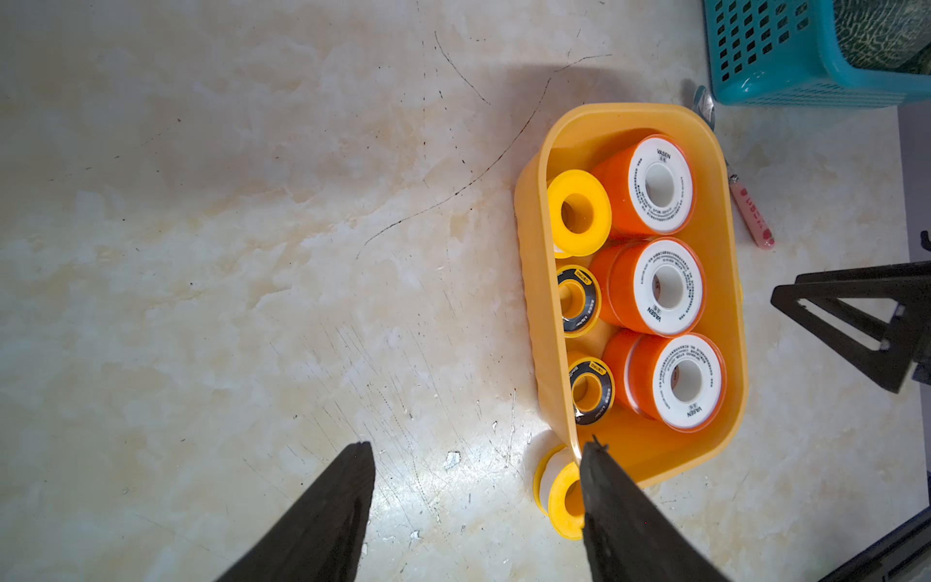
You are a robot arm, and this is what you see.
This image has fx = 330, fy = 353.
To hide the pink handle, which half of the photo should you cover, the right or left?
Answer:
Right
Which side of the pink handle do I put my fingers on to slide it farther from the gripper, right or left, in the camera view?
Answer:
Left
